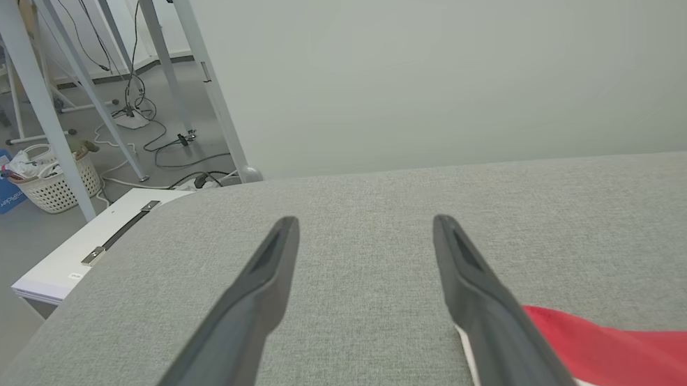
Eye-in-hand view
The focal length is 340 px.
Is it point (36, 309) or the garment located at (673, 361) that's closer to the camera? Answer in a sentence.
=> Comparing how far point (36, 309) and the garment located at (673, 361) are from the camera, the nearer is the garment located at (673, 361).
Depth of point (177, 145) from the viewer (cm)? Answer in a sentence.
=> Measured from the camera, point (177, 145) is 151.7 centimetres away.
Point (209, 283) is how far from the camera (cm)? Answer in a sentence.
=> The distance between the lens and point (209, 283) is 29.6 centimetres.
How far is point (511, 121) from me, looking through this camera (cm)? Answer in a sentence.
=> Relative to the camera, point (511, 121) sits at a depth of 57.6 centimetres.
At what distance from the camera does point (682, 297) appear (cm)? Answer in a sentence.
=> Point (682, 297) appears at a camera distance of 21.0 centimetres.
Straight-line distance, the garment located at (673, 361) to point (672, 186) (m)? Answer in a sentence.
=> The segment joining the garment located at (673, 361) and point (672, 186) has a length of 0.216 metres.
